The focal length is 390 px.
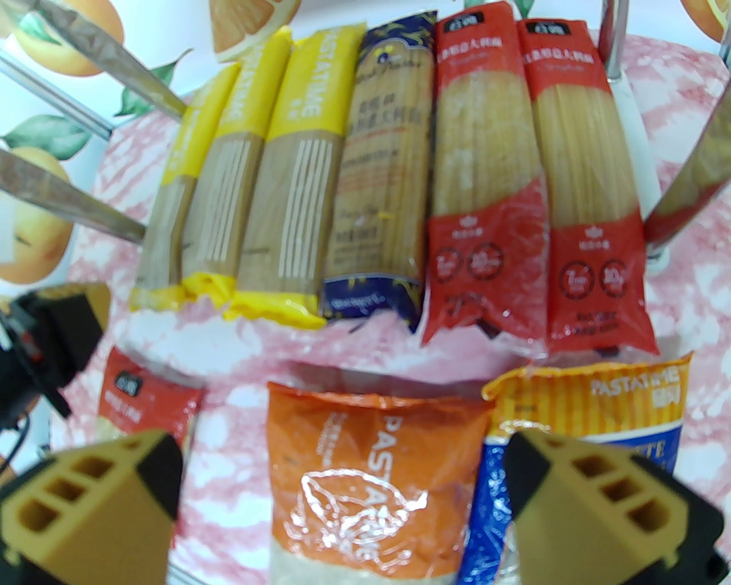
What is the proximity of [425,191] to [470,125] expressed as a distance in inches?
2.15

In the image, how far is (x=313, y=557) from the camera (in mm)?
246

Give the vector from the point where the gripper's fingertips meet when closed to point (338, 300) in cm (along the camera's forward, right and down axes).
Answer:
(14.9, -0.5, -3.4)

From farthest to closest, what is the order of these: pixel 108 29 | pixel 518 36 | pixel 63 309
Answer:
pixel 108 29, pixel 518 36, pixel 63 309

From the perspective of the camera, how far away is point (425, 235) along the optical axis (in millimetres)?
227

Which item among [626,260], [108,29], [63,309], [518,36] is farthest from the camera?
[108,29]

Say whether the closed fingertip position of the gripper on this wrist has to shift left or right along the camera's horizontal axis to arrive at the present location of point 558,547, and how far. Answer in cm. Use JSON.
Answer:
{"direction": "right", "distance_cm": 4.6}

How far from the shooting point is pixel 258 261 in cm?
26.9

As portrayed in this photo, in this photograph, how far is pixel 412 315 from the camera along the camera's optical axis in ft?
0.700

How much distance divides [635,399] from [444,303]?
0.163 metres

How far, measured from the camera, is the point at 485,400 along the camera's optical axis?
0.813 ft

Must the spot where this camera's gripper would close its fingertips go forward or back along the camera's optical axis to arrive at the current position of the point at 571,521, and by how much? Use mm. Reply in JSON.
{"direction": "back", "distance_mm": 36}

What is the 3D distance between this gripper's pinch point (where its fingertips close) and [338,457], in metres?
0.183

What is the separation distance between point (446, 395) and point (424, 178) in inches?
6.56

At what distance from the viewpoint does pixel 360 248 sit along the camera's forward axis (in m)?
0.232

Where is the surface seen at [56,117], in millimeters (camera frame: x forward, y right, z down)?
(574, -616, -343)

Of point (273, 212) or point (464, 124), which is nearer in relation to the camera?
point (464, 124)

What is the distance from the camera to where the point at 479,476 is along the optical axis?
0.764 ft

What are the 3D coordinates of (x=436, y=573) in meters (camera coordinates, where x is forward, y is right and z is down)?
(0.214, 0.072, 0.228)

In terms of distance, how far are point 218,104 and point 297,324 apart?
0.244 metres

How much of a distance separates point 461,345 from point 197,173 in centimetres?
27.5

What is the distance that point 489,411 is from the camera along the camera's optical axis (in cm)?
23.7

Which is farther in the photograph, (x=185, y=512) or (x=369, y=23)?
(x=369, y=23)

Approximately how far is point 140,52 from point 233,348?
51.4 cm

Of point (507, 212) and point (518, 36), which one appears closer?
point (507, 212)

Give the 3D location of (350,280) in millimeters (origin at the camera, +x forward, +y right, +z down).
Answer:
(231, 5, 2)

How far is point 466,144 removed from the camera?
0.222m
